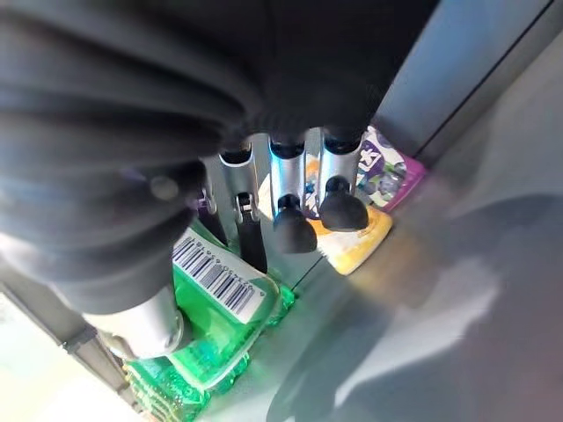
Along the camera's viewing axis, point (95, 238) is 6.5 centimeters out.
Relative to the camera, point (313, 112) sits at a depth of 7.5 centimeters.
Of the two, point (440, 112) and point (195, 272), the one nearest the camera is point (195, 272).
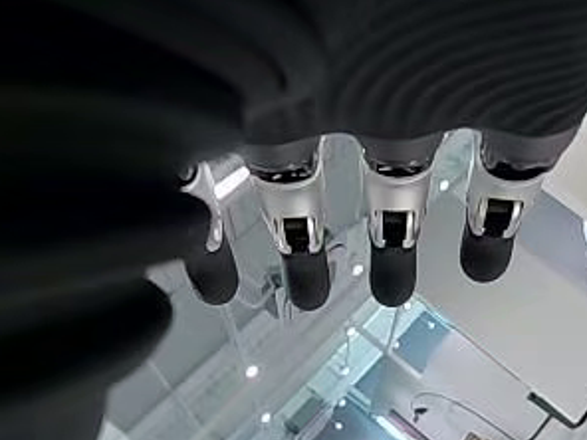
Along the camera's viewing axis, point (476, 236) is 16.0 centimeters out.
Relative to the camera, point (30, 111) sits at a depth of 4.8 centimeters.
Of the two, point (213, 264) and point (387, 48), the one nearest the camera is point (387, 48).
